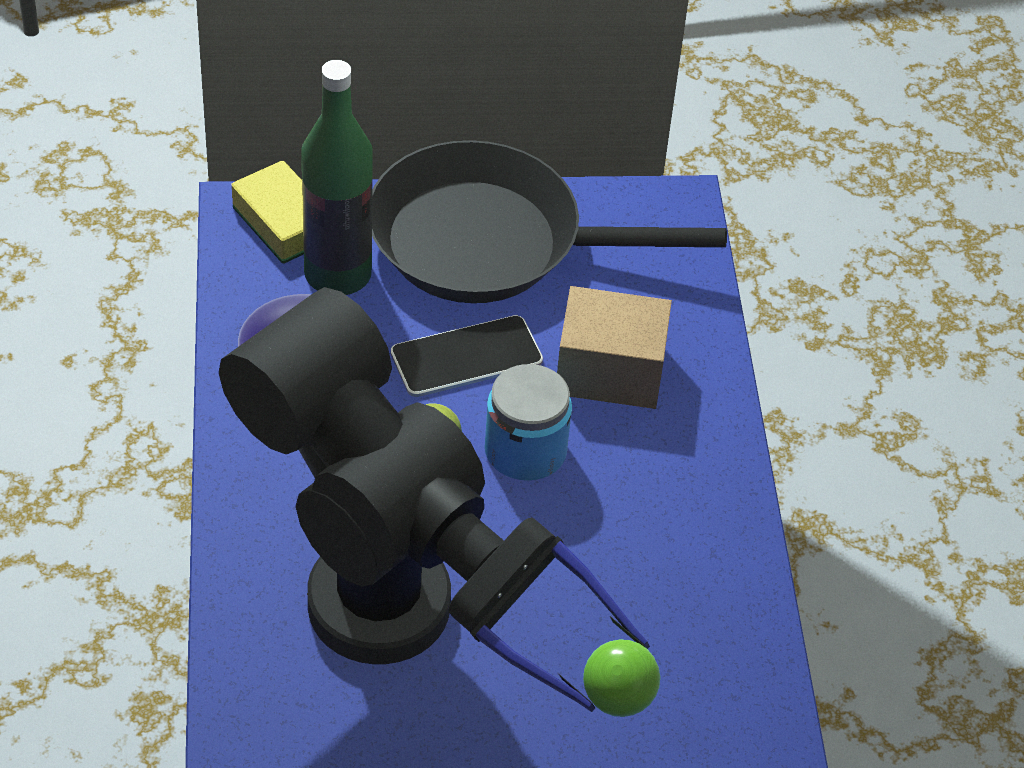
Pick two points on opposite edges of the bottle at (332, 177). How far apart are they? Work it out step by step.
Real size ≈ 7.4 cm
Endpoints: (302, 177), (372, 177)
Size in the image = 372 − 302 = 70 px
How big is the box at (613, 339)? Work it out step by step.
Real size ≈ 11.7 cm
Endpoints: (604, 401), (620, 293)
Size in the image = √((620 − 604)² + (401 − 293)²) = 109 px
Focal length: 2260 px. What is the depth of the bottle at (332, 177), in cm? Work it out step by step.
Depth = focal length × real size ÷ size in the image = 2260 × 7.4 ÷ 70 = 238.9 cm
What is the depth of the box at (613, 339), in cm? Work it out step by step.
Depth = focal length × real size ÷ size in the image = 2260 × 11.7 ÷ 109 = 242.6 cm
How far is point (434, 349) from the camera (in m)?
2.471
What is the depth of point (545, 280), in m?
2.559
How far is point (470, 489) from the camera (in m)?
2.062
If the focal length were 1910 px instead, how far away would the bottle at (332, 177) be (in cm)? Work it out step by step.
Depth = focal length × real size ÷ size in the image = 1910 × 7.4 ÷ 70 = 201.9 cm
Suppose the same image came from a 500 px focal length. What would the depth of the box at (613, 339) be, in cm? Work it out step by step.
Depth = focal length × real size ÷ size in the image = 500 × 11.7 ÷ 109 = 53.7 cm
